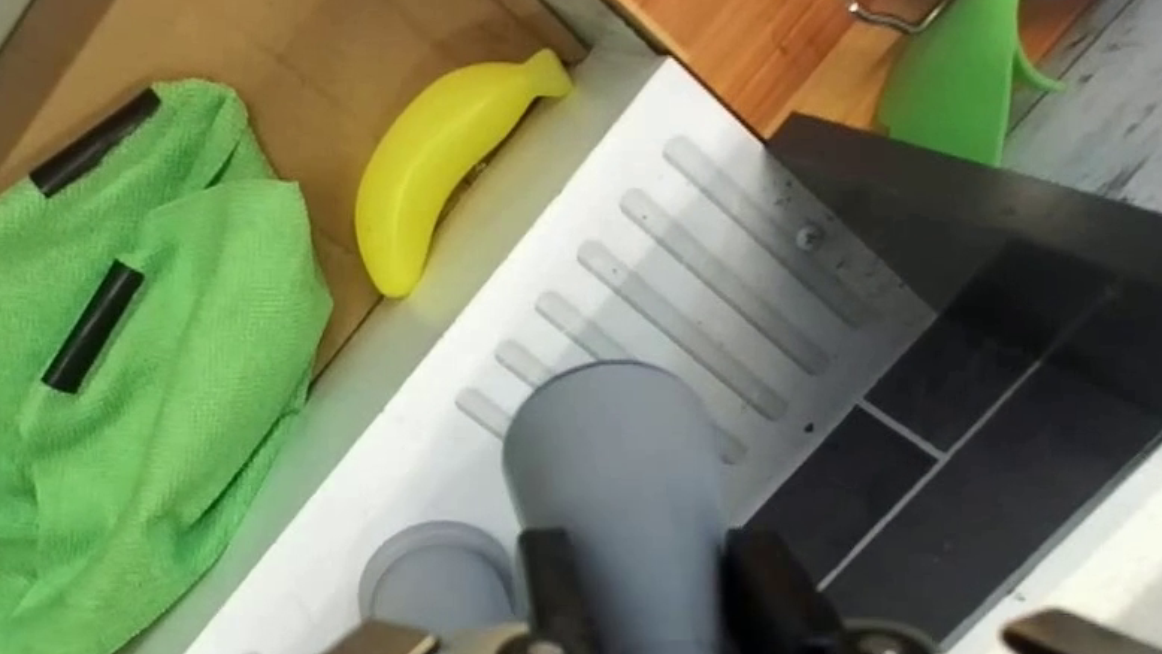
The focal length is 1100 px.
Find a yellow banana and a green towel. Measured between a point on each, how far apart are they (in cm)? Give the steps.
Yellow banana: pixel (436, 170), depth ≈ 37.1 cm
Green towel: pixel (135, 409), depth ≈ 37.1 cm
Offset across the image ≈ 13.0 cm
Depth offset = 37.1 - 37.1 = 0.0 cm
Straight-line distance = √(offset across the image² + depth offset²) = √(13.0² + 0.0²) = 13.0 cm
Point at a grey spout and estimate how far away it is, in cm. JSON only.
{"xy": [620, 448], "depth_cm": 17.2}
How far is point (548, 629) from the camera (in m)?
0.134
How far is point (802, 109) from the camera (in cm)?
30.5
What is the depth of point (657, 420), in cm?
17.7
